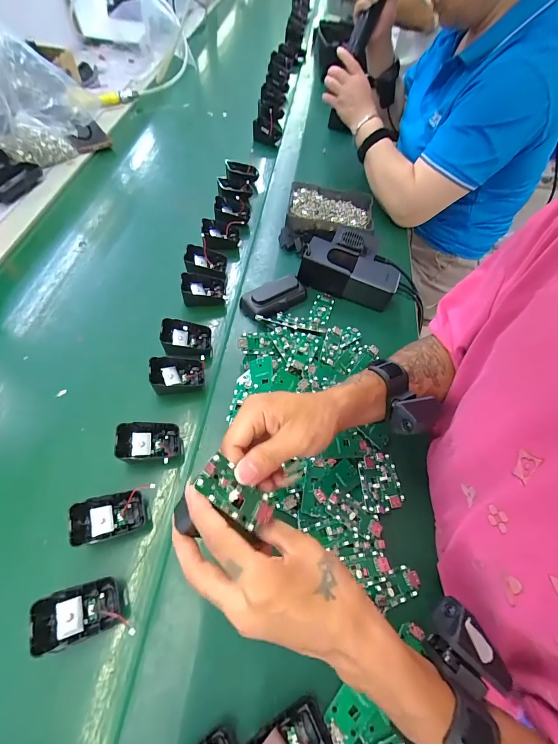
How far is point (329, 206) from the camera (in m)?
0.644
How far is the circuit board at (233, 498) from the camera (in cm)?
25.1
